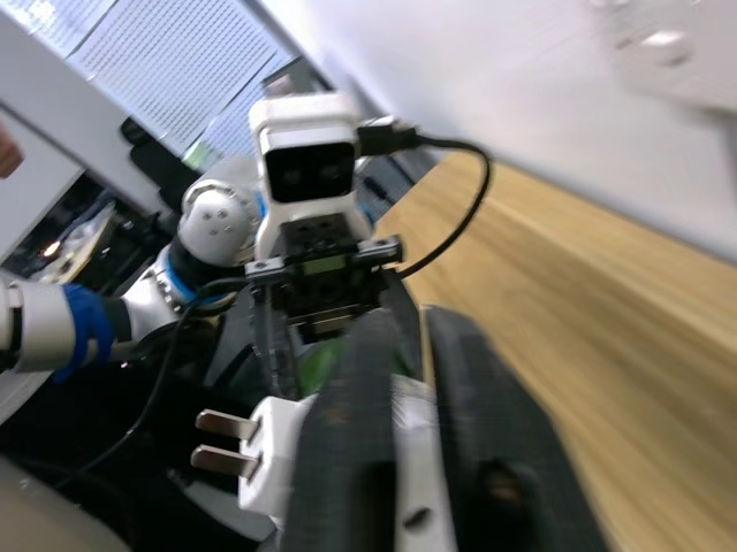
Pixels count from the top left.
Q1. how far away is the spot at pixel (685, 373) from the camera in this shot
Options: 12 inches | 8 inches
A1. 12 inches

Q2. The spot at pixel (226, 428) vs the spot at pixel (638, 143): is the first one farther from the camera?
Options: Yes | No
A2. No

Q3. If I'm looking through this camera, how far away is the spot at pixel (192, 273)?
Options: 3 inches | 6 inches | 13 inches | 1 inch
A3. 13 inches

Q4. How much farther away does the spot at pixel (78, 62) sit than the spot at pixel (483, 50)?
Options: 28 inches | 54 inches
A4. 28 inches

Q5. Calculate the distance from the spot at pixel (192, 273) to the spot at pixel (78, 62).
Options: 32 inches | 46 inches | 67 inches | 23 inches
A5. 46 inches

Q6. Length of the straight line joining the spot at pixel (226, 428) and the spot at pixel (483, 50)?
Options: 52 inches | 36 inches | 17 inches | 25 inches
A6. 17 inches

